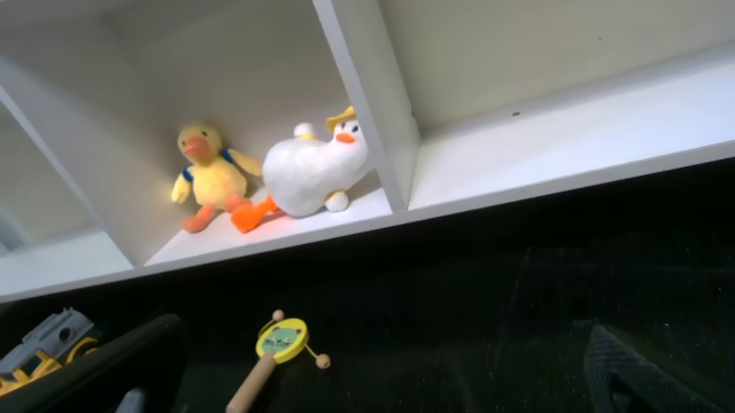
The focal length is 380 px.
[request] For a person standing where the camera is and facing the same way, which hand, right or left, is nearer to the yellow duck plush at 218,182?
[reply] Left
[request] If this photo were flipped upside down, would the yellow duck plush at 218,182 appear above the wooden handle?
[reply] No
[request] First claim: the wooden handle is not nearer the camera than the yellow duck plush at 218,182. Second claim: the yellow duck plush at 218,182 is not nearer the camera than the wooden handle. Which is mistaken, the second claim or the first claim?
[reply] The first claim
